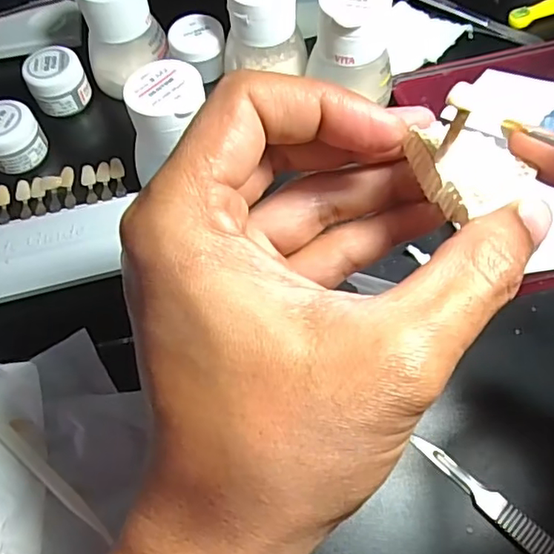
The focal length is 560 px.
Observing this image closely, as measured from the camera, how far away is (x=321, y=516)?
12.8cm

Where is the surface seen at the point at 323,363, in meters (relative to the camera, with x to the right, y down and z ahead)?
(0.010, 0.019, 0.123)

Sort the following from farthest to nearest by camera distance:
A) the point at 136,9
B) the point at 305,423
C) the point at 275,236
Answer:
the point at 136,9 > the point at 275,236 > the point at 305,423

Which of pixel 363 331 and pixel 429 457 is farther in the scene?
pixel 429 457

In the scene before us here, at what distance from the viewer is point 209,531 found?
127 millimetres

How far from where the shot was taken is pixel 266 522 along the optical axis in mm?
123

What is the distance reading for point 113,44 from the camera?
314 mm

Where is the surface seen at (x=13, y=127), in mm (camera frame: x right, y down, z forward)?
(-143, -81, 298)

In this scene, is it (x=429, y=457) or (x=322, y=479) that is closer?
(x=322, y=479)

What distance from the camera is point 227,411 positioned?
0.407ft

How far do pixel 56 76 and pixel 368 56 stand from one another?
175 millimetres

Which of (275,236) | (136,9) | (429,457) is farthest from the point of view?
(136,9)

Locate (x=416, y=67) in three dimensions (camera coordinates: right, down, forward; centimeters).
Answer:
(8.3, -12.5, 33.3)

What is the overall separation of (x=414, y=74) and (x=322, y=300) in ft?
0.797

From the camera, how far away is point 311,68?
316 millimetres

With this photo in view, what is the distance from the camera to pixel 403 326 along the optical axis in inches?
4.86

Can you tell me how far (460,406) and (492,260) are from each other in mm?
129

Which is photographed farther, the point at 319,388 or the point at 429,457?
the point at 429,457

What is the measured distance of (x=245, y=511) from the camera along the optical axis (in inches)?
4.85

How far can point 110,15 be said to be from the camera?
0.978ft

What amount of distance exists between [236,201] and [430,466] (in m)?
0.149

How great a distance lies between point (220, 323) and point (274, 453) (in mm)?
31
